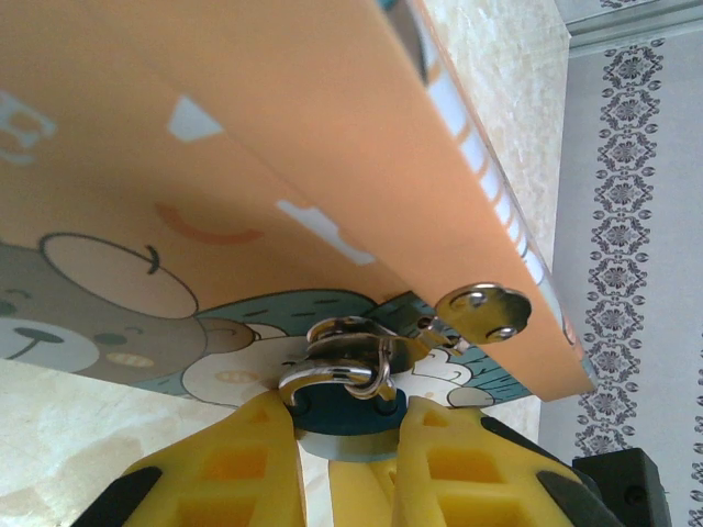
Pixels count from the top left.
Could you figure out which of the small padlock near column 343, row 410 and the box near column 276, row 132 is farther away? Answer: the small padlock
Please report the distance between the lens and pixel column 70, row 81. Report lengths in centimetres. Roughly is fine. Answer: approx. 4 centimetres
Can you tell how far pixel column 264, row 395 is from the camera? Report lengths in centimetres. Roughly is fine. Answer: approx. 9 centimetres
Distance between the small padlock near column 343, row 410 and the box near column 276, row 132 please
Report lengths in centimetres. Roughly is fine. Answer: approx. 6 centimetres
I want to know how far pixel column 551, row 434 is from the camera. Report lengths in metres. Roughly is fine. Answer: approx. 0.64 metres
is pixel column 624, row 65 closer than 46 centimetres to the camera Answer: no
